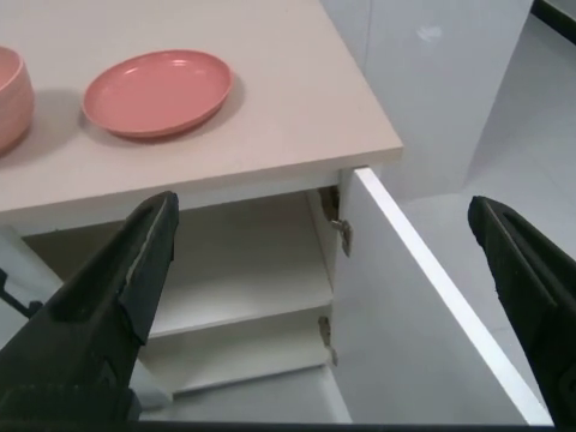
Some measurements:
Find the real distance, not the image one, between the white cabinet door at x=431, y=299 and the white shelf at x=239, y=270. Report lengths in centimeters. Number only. 46.8
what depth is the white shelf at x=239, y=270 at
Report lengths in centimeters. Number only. 77.3
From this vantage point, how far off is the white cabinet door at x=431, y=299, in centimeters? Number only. 36.5
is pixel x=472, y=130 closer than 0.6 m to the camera No
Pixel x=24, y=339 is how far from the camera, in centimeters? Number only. 7.3
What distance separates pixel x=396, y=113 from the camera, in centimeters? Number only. 117.2
